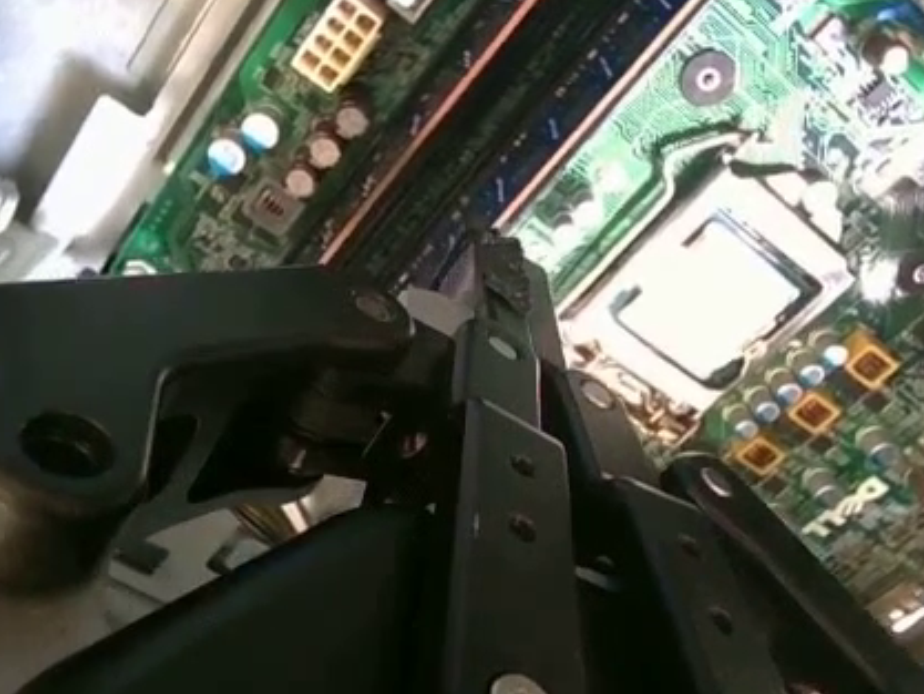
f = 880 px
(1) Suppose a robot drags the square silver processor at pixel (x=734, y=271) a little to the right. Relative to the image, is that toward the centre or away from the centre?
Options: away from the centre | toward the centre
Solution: away from the centre
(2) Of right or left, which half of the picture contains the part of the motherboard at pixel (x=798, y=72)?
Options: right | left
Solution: right
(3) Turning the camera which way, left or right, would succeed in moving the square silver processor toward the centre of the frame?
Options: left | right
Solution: right
